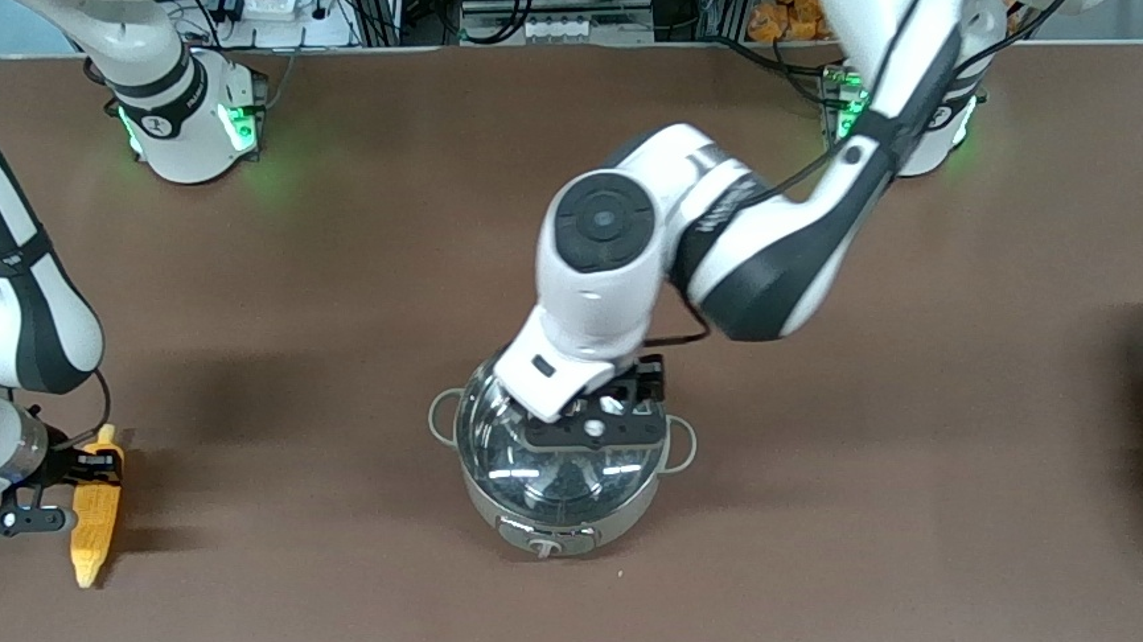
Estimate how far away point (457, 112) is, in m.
1.30
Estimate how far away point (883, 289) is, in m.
1.20
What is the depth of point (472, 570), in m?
1.08
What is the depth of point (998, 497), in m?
1.10
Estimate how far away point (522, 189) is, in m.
1.25
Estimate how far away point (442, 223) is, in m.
1.24
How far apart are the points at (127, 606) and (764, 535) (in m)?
0.79
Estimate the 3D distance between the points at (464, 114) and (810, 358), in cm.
62.4
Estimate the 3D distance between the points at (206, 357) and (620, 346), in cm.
73.5
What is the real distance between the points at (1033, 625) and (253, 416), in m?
1.00
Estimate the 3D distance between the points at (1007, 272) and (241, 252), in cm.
107.5
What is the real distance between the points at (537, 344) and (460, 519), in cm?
45.7
